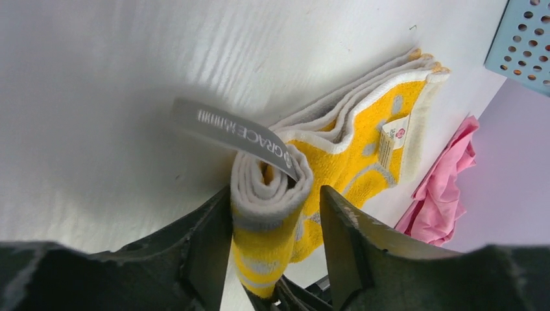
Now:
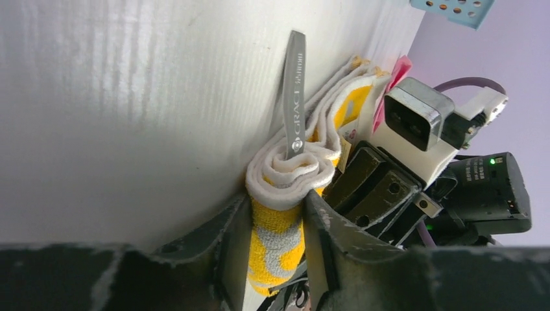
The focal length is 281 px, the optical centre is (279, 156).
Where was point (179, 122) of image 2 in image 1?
[282, 73]
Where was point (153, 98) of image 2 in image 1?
[274, 50]
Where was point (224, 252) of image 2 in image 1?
on the gripper
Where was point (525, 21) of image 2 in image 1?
out of view
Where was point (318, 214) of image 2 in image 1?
on the gripper
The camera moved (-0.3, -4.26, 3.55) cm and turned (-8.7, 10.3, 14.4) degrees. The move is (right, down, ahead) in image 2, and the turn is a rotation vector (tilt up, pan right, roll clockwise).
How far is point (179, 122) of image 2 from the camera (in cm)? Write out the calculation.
Same point in image 1: (282, 73)
Lens distortion: small
Corrected for the turn = (282, 73) rotated by (8.7, -10.3, -14.4) degrees = (202, 31)
Parallax in y = 31 − 122 = -91 px
Pixels from centre = 31 − 156 = -125 px
Depth = (focal length × move down − pixels from centre × move ahead) / parallax = (281 × (-4.26) − (-125) × 3.55) / (-91) = (-1197.06 − (-443.75)) / (-91) = -753.31 / (-91) = 8.3 cm
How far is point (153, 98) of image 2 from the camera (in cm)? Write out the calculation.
Same point in image 1: (274, 50)
Lens distortion: small
Corrected for the turn = (274, 50) rotated by (8.7, -10.3, -14.4) degrees = (186, 6)
Parallax in y = 6 − 98 = -92 px
Pixels from centre = 6 − 156 = -150 px
Depth = (focal length × move down − pixels from centre × move ahead) / parallax = (281 × (-4.26) − (-150) × 3.55) / (-92) = (-1197.06 − (-532.5)) / (-92) = -664.56 / (-92) = 7.2 cm
